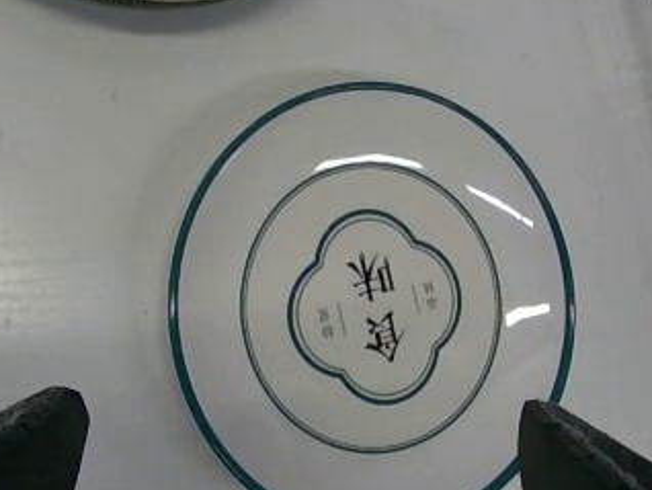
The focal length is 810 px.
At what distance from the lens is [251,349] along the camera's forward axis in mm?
344

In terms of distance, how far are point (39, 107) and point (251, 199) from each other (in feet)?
0.302

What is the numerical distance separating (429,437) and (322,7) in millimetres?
204

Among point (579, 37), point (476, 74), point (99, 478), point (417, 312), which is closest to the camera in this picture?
point (99, 478)

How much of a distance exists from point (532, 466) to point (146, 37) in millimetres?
265

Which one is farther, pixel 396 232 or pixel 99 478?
pixel 396 232

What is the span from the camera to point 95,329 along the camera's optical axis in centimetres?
32.0

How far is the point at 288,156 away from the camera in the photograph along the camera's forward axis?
0.362 meters

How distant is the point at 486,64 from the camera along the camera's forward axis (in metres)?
0.412

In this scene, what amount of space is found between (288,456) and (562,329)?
150mm

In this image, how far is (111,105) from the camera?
0.333 meters

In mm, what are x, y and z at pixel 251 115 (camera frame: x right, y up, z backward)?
(-32, 55, -357)

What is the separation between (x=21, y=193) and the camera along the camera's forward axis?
315 mm

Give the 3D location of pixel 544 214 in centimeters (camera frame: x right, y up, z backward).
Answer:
(10.6, 1.4, -39.3)

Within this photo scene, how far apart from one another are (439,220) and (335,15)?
0.349 feet

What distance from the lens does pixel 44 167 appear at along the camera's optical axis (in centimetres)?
32.0

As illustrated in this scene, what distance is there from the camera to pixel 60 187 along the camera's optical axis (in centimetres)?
32.1

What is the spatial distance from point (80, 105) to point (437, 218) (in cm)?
16.9

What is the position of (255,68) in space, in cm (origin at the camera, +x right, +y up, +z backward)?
(-3.1, 7.6, -36.1)

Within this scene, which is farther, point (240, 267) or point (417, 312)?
point (417, 312)

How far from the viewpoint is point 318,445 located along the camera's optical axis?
0.351 m

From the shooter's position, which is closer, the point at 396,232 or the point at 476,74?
the point at 396,232

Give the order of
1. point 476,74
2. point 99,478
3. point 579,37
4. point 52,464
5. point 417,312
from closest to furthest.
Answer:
point 52,464 → point 99,478 → point 417,312 → point 476,74 → point 579,37
